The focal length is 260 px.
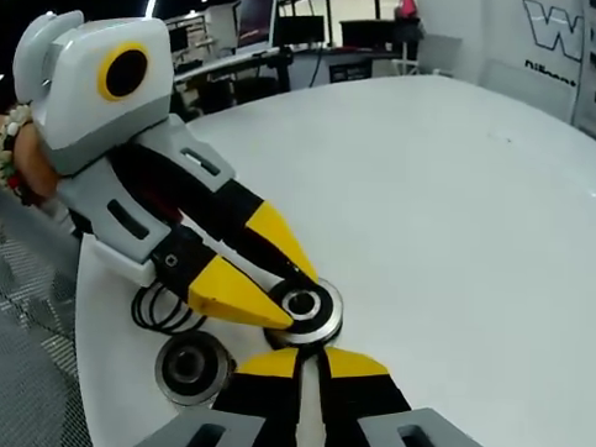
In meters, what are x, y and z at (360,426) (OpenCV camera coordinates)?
(0.015, 0.053, 0.051)

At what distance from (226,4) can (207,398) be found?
544.3 centimetres

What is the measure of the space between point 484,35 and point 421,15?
58.6 centimetres

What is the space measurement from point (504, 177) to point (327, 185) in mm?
216

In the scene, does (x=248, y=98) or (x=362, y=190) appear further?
(x=248, y=98)

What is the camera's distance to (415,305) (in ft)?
0.46

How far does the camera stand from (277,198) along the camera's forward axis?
0.778ft

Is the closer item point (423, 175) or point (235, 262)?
point (235, 262)

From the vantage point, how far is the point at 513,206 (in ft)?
0.64

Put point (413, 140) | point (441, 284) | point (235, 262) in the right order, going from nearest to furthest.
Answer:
point (441, 284) → point (235, 262) → point (413, 140)

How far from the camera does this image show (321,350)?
108 millimetres

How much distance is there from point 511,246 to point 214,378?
0.23 meters

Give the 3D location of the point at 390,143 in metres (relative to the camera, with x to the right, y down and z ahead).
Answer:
(0.118, -0.102, 0.310)

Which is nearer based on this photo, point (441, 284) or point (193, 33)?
point (441, 284)

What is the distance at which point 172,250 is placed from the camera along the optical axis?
99mm

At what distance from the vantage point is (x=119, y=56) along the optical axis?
7.0 cm

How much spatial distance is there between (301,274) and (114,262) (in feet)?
0.29

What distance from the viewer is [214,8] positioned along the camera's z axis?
3.40m

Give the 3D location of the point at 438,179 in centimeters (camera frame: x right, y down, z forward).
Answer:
(14.4, -4.5, 23.8)

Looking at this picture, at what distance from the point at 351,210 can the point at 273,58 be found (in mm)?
539

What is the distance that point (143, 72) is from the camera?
0.09 m

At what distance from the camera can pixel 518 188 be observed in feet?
0.71

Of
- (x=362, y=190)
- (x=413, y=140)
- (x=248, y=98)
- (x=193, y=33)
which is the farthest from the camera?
(x=193, y=33)
